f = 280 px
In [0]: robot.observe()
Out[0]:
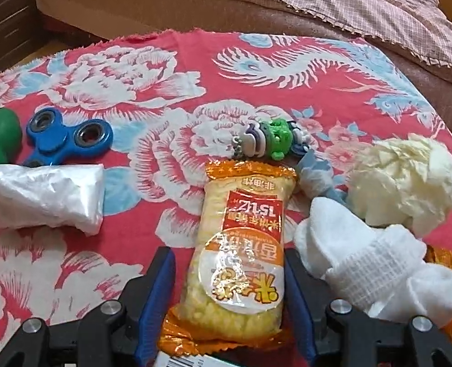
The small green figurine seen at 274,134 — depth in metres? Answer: The camera is 0.155 m from the small green figurine seen at 274,134.
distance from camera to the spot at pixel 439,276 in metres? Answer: About 0.073 m.
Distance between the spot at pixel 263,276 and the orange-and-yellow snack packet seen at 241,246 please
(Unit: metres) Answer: They're about 0.016 m apart.
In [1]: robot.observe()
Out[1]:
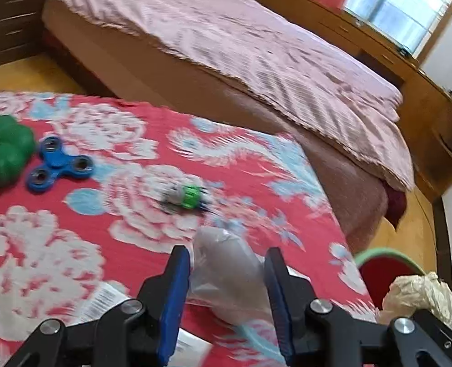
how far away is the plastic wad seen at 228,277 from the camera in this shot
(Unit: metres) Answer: Somewhere near 0.120 m.
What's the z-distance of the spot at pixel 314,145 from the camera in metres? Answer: Depth: 0.738 m.
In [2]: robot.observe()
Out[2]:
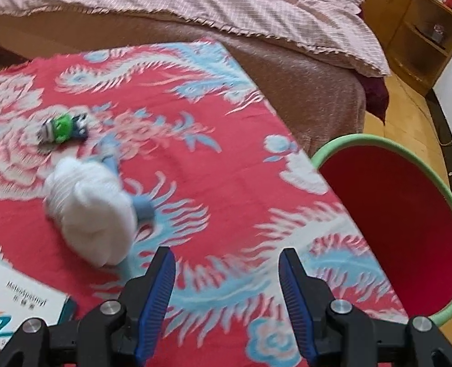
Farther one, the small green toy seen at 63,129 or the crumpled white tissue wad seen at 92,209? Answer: the small green toy
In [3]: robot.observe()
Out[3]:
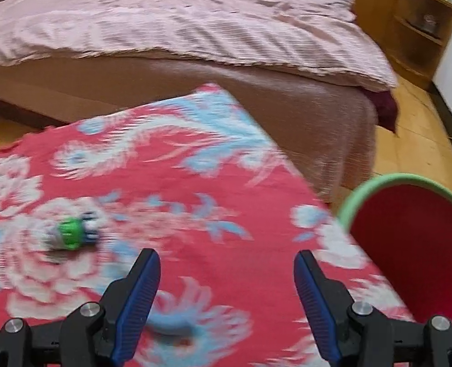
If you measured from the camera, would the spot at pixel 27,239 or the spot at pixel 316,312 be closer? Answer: The spot at pixel 316,312 is in front.
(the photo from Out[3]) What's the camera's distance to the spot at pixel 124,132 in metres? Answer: That's 0.286 m.
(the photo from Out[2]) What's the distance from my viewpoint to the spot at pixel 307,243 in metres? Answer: Roughly 0.193 m.
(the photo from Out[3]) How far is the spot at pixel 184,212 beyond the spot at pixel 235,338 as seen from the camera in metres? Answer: Around 0.064 m deeper.
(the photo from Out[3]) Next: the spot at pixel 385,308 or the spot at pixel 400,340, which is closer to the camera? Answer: Pretty sure it's the spot at pixel 400,340.
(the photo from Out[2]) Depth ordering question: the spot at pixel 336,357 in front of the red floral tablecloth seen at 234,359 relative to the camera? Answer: Yes.
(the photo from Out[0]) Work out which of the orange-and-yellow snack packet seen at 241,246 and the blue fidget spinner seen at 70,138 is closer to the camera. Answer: That would be the orange-and-yellow snack packet.
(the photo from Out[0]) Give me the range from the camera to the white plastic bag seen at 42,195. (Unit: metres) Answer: Roughly 0.111 m.
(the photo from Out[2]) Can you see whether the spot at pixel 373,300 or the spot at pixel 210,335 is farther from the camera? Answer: The spot at pixel 373,300 lies farther out.
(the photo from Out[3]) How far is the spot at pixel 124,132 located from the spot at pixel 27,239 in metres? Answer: My estimate is 0.152 m.
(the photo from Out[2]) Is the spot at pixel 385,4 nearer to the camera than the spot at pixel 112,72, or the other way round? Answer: Should be the spot at pixel 112,72.
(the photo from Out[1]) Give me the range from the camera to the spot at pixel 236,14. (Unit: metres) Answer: Depth: 1.445 m.
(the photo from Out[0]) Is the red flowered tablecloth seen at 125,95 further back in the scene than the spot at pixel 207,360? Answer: Yes.
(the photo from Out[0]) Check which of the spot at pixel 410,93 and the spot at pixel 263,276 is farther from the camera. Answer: The spot at pixel 410,93 lies farther out.
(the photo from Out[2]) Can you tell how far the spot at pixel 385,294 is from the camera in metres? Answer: 0.175 m from the camera.
